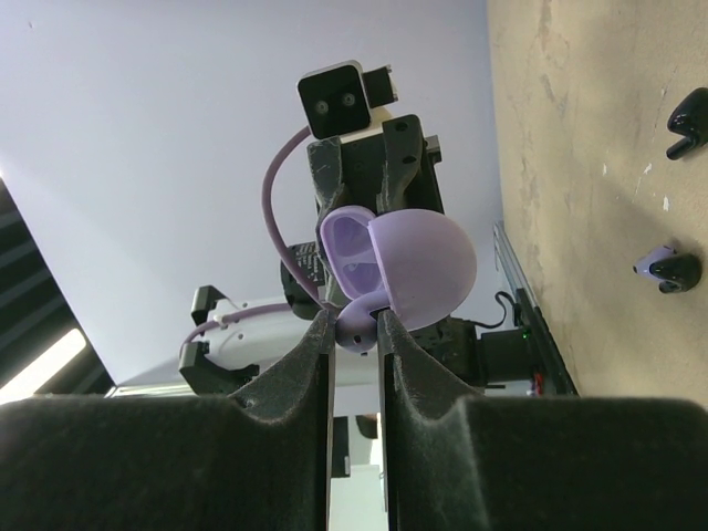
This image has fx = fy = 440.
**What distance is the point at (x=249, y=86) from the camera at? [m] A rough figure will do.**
~0.68 m.

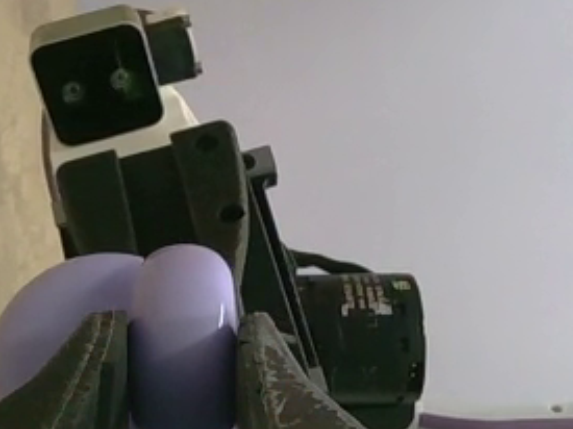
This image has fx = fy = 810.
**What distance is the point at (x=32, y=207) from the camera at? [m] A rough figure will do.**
~0.53 m.

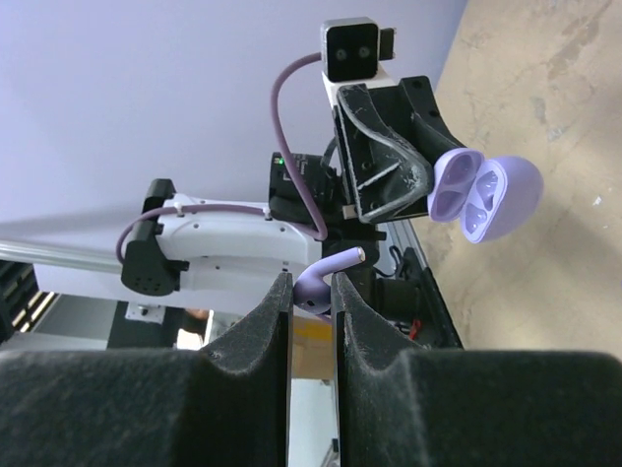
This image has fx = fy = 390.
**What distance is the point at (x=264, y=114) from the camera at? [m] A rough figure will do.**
~0.70 m.

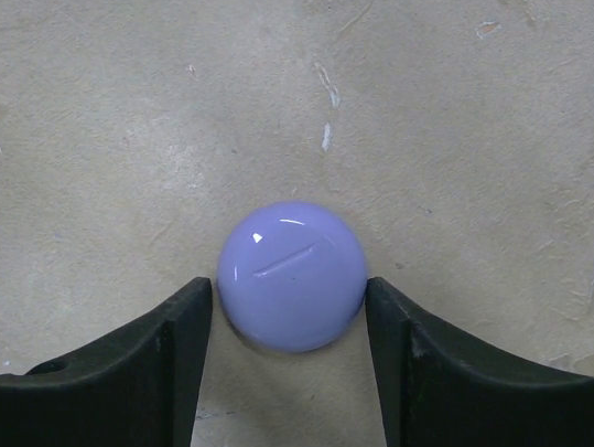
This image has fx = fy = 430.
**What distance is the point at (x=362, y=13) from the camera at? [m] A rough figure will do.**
~0.16 m.

